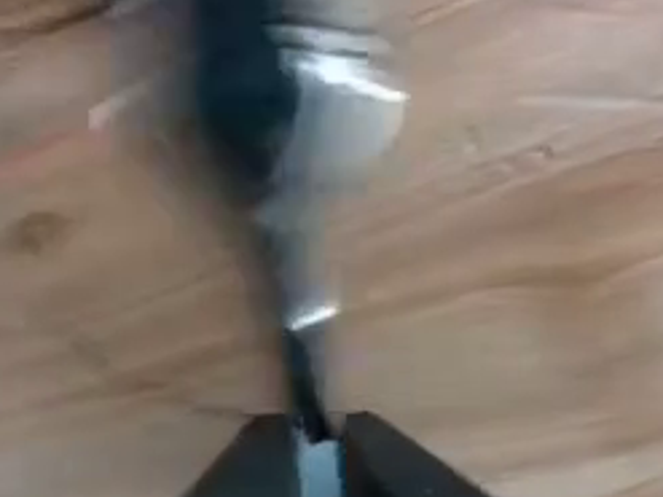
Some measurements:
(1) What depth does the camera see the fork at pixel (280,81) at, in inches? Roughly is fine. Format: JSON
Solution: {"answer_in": 4}
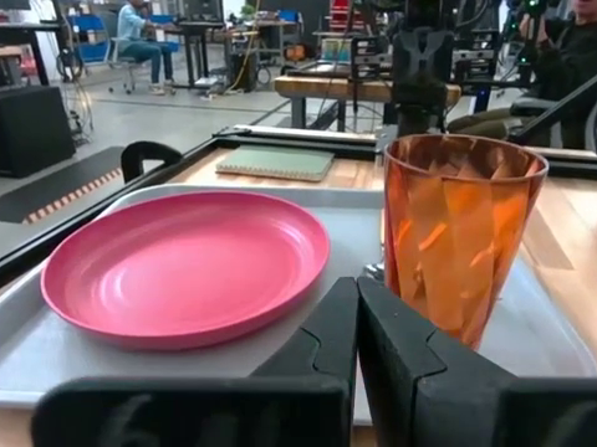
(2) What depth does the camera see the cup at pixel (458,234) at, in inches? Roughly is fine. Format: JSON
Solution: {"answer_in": 8}
